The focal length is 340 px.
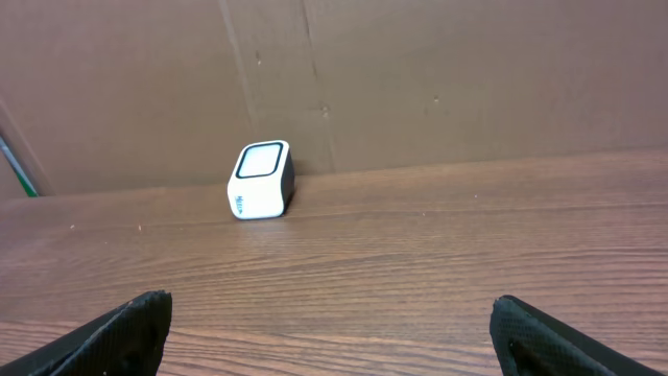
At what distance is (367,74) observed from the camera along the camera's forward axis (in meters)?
0.570

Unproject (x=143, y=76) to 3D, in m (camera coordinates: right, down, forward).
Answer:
(-0.373, -0.218, 0.669)

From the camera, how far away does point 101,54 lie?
2.202 feet

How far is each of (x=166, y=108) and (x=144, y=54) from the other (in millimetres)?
105

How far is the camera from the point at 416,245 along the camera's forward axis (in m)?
0.408

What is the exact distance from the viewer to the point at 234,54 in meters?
0.605

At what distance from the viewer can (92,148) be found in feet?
2.604

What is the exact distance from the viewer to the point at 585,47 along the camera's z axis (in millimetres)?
484

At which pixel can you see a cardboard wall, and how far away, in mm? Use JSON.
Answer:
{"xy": [418, 73], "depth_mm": 551}

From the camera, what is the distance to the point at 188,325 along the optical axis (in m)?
0.357

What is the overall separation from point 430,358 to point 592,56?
493 millimetres

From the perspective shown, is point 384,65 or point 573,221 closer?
point 573,221

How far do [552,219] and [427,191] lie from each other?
170mm

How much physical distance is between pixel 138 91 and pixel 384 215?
1.859 feet

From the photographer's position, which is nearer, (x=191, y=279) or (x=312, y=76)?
(x=191, y=279)

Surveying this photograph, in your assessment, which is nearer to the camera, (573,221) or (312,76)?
(573,221)

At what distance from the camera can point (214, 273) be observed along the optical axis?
433mm

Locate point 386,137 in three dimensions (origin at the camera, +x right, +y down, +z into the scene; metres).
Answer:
(0.100, -0.088, 0.610)
